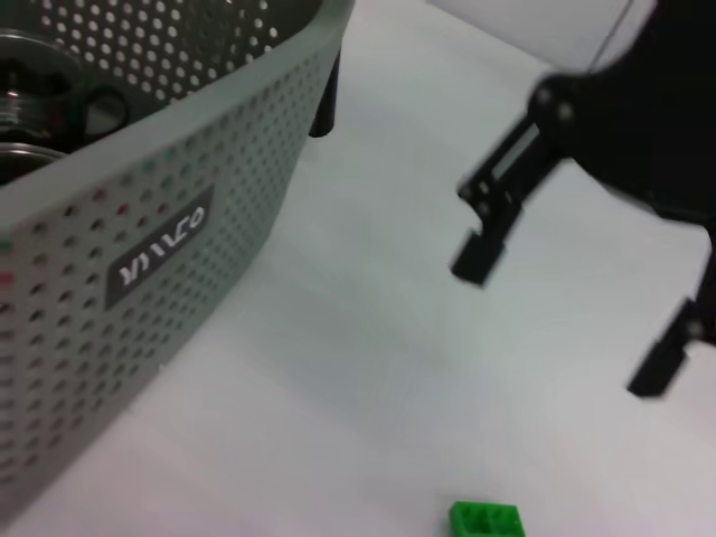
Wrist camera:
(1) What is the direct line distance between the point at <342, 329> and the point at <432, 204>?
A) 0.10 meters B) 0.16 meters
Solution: B
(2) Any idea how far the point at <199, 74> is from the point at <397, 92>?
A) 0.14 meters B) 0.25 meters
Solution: B
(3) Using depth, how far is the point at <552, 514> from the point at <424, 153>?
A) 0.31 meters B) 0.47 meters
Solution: A
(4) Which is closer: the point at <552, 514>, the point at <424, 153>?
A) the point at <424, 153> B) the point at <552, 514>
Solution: B
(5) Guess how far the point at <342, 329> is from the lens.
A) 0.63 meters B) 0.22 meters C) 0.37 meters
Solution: C
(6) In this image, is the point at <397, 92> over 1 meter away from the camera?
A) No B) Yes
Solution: A
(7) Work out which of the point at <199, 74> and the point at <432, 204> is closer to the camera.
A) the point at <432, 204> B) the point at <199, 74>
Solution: B
